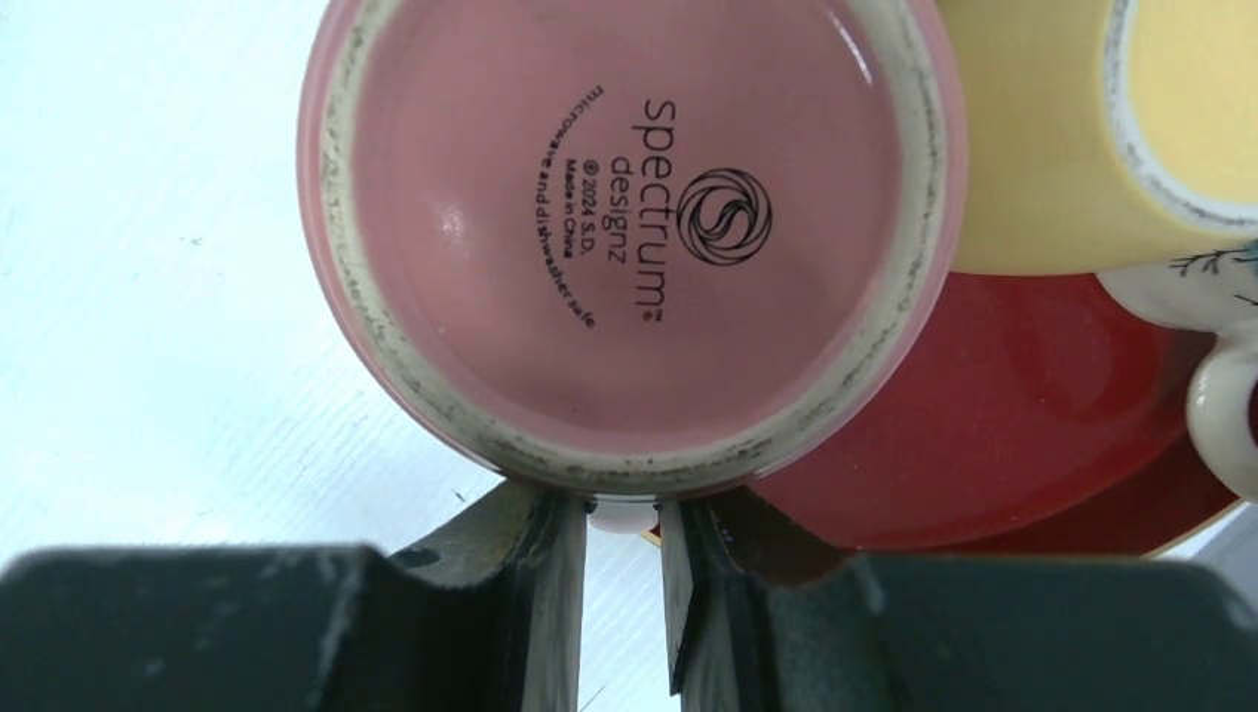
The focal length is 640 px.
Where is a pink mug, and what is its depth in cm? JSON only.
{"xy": [635, 189], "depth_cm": 8.8}
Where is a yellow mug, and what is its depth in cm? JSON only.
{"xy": [1107, 82], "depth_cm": 8.9}
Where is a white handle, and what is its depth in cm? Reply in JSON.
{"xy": [1224, 378], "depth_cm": 18.7}
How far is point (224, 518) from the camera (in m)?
0.209
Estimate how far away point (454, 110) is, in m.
0.087
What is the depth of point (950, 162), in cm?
8.4
